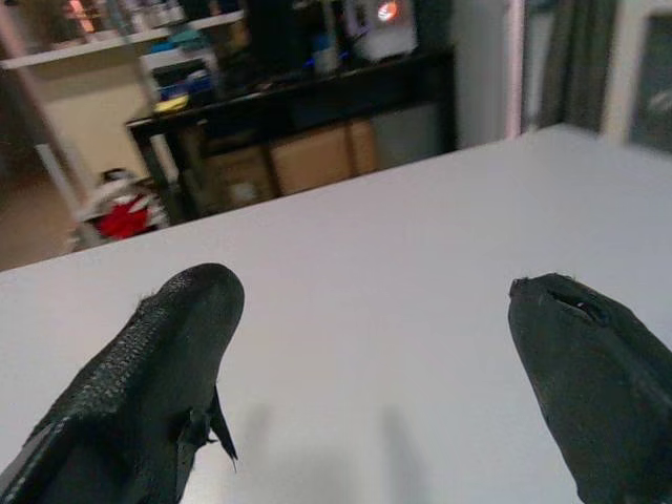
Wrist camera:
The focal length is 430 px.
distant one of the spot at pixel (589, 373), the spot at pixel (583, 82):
the spot at pixel (583, 82)
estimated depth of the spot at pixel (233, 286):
3.9 inches
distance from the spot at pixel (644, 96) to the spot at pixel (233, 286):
41.8 inches
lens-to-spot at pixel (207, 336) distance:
3.2 inches
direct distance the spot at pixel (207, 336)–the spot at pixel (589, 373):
2.7 inches
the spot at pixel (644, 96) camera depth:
34.3 inches
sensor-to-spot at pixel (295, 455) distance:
10.0 inches
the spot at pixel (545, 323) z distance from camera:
3.4 inches
